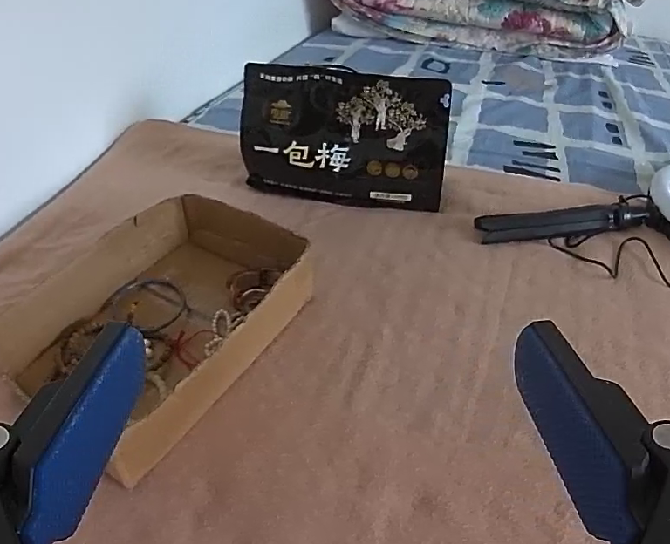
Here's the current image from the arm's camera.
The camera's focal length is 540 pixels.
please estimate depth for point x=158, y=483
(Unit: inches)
13.6in
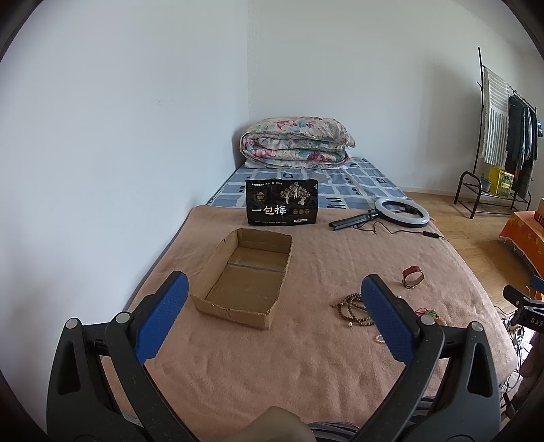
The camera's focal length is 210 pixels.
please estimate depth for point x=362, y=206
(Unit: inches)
32.9in
